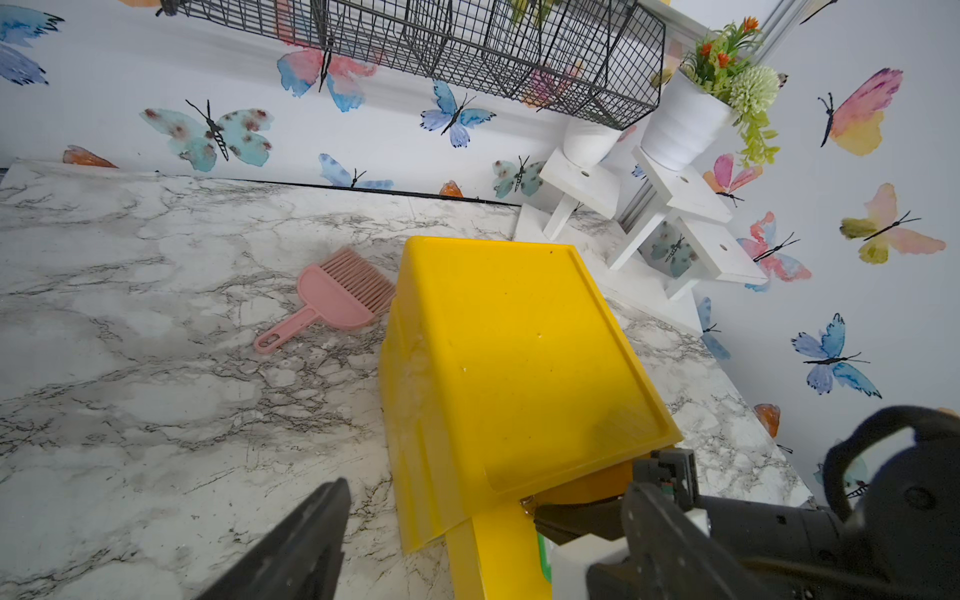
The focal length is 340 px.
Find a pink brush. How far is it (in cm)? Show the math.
Location: (338, 301)
Edge pixels: (255, 340), (381, 273)
Size in the image = √((381 − 255)² + (340 − 273)²) = 143 px
Actual size ≈ 18.4 cm
Distance from the camera = focal length × actual size ÷ size in the image = 340 × 18.4 ÷ 143 = 43.7 cm
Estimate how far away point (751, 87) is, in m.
0.49
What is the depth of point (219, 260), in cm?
44.3
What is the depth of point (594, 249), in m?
0.78
